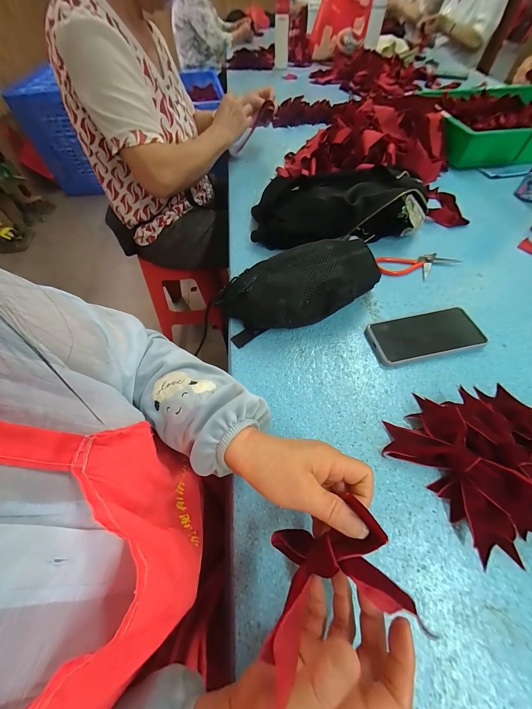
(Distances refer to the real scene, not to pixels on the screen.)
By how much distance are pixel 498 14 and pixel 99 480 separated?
2362 mm

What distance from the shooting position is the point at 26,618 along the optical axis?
14.4 centimetres

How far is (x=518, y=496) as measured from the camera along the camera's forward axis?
246 mm

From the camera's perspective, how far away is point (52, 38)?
1.481 feet

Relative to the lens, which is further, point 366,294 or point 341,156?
point 341,156

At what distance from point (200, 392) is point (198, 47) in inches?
87.94

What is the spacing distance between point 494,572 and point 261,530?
0.759 ft

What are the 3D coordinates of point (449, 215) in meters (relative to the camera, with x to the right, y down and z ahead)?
(0.388, -0.295, 0.543)

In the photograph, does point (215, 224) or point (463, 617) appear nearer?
point (463, 617)

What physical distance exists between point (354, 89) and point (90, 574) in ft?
5.17

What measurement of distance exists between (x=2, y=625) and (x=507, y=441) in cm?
42.4

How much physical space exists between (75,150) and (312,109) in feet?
5.58

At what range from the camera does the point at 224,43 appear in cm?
146.7

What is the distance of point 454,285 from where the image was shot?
0.46 meters

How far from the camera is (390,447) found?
1.006 feet

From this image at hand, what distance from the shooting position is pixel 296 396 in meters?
0.36

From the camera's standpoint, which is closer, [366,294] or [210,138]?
[366,294]

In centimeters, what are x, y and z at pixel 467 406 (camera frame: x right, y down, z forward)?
(24.6, 6.3, 31.3)

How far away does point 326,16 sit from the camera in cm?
110.4

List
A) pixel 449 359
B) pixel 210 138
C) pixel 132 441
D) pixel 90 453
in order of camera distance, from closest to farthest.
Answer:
pixel 90 453
pixel 132 441
pixel 449 359
pixel 210 138

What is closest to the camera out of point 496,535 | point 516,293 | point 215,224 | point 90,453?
point 90,453

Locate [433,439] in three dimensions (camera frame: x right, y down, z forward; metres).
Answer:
(0.196, 0.099, 0.300)

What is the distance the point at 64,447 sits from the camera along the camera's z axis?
0.17 m
